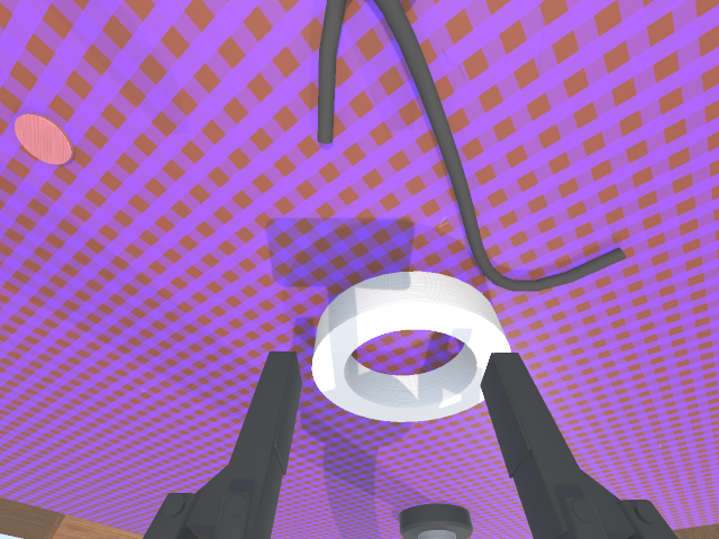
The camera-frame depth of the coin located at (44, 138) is 5 inches.
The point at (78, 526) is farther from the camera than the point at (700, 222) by 55 inches.
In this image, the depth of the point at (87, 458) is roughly 13 inches.
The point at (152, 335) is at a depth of 8 inches.
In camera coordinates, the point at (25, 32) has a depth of 4 inches.
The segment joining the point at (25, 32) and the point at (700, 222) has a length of 11 inches.
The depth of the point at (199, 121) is 5 inches.
